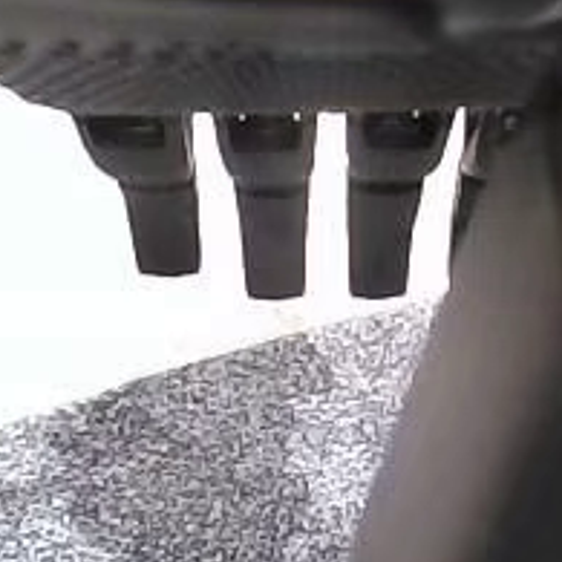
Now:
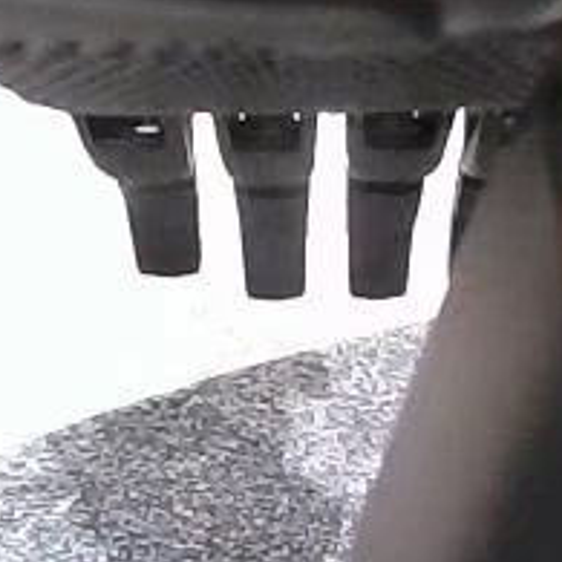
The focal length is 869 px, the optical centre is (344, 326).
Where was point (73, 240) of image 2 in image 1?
out of view
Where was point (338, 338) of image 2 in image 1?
[274, 335]
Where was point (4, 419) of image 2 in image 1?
out of view
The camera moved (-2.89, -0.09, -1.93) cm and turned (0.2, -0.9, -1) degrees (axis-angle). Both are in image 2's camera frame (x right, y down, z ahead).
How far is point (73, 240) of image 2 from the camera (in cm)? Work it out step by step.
In image 1: out of view, so can't triangulate
Estimated depth ≈ 52.0 cm
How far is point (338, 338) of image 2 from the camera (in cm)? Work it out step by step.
In image 1: (274, 335)
Lens distortion: small
With the camera's turn undone = (274, 335) rotated by (-0.2, 0.9, 1) degrees = (288, 337)
Shift in x = 288 - 338 = -50 px
Pixels from centre = 288 - 344 = -56 px
Depth = (focal length · move right - pixels from centre · move ahead) / shift = (869 · (-2.89) - (-56) · (-1.93)) / (-50) = (-2511.41 - 108.08) / (-50) = -2619.49 / (-50) = 52.4 cm
